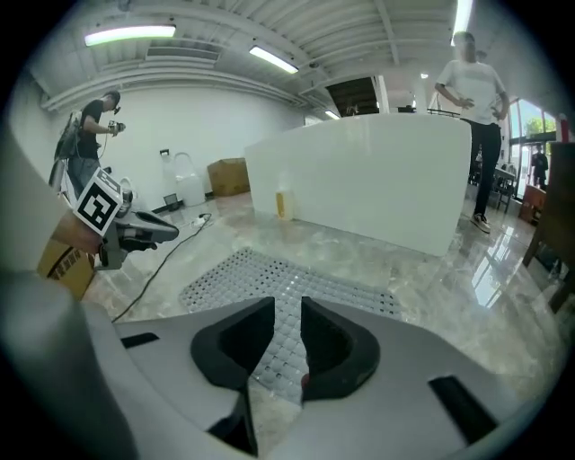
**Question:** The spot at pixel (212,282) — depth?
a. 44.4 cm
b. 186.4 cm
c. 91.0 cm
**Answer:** a

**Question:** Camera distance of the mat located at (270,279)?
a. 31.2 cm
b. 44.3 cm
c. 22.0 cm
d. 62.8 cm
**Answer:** b

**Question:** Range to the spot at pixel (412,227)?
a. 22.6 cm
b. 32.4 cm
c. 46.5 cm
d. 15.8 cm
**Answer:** c

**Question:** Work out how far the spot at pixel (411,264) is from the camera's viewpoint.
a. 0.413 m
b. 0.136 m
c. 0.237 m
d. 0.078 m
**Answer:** a

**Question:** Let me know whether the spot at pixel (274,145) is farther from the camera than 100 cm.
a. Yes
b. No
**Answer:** b

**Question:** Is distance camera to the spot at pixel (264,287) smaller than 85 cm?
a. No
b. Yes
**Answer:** b

